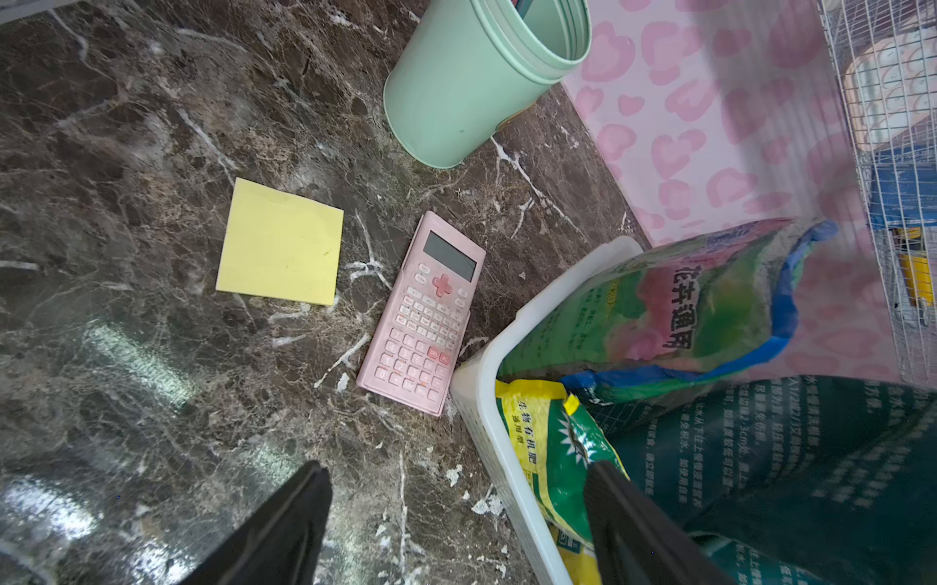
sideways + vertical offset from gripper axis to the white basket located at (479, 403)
In the gripper's own frame, pointing the fingers straight at the white basket located at (479, 403) calls for a shift of 1.4 cm right and 6.6 cm down.
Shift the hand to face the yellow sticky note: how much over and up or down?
The sideways and vertical offset from the gripper's axis to the yellow sticky note is 13.0 cm left and 0.5 cm up.
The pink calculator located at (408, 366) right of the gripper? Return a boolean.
False
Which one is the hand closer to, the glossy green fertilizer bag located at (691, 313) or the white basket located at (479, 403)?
Among the glossy green fertilizer bag located at (691, 313) and the white basket, the end effector's fingertips are closer to the white basket.
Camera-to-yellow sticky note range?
Looking through the camera, the yellow sticky note is about 24.1 cm away.
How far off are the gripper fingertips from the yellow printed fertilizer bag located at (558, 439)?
The separation between the fingertips and the yellow printed fertilizer bag located at (558, 439) measures 13.9 cm.
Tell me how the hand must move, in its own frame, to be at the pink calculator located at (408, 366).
Measured from the fingertips in the gripper's own frame, the pink calculator located at (408, 366) lies 4.2 cm left, 9.0 cm down and 15.8 cm forward.
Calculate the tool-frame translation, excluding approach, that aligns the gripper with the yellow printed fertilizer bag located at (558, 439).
The in-plane displacement from the gripper axis to the yellow printed fertilizer bag located at (558, 439) amounts to 6.5 cm right and 8.8 cm down.
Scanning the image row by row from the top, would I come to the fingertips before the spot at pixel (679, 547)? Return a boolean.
True.
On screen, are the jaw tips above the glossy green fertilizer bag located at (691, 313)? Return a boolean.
False.
